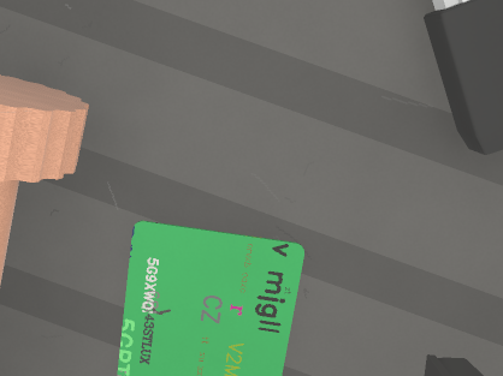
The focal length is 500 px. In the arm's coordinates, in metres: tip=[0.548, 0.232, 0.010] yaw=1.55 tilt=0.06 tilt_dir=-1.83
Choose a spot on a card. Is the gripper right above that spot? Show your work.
Card: at (207, 303)
Spot straight below the gripper: (198, 275)
Offset right in the image ≈ 0.003 m
Offset up in the image ≈ -0.010 m
Image right, in the arm's axes = (cos(yaw), sin(yaw)) = (cos(1.55), sin(1.55)) = (0.021, 1.000)
Image up, in the arm's axes = (-sin(yaw), cos(yaw)) = (-1.000, 0.021)
Move = offset right × image right + offset up × image up = 0.003 × (0.021, 1.000) + (-0.010) × (-1.000, 0.021) = (0.010, 0.003) m
Goal = tip + move = (0.548, 0.232) + (0.010, 0.003) = (0.558, 0.235) m
Distance to move = √(0.010² + 0.003²) = 0.010 m
Lined up (within 0.02 m)? 0.010 < 0.02, so yes
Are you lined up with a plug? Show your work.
Plug: at (479, 52)
Spot straight below the gripper: (198, 275)
Offset right in the image ≈ 0.072 m
Offset up in the image ≈ 0.070 m
Image right, in the arm's axes = (cos(yaw), sin(yaw)) = (cos(1.55), sin(1.55)) = (0.021, 1.000)
Image up, in the arm's axes = (-sin(yaw), cos(yaw)) = (-1.000, 0.021)
Move = offset right × image right + offset up × image up = 0.072 × (0.021, 1.000) + 0.070 × (-1.000, 0.021) = (-0.068, 0.073) m
Goal = tip + move = (0.548, 0.232) + (-0.068, 0.073) = (0.480, 0.305) m
Distance to move = √((-0.068)² + 0.073²) = 0.100 m
Lined up (within 0.02 m)? 0.100 ≥ 0.02, so no
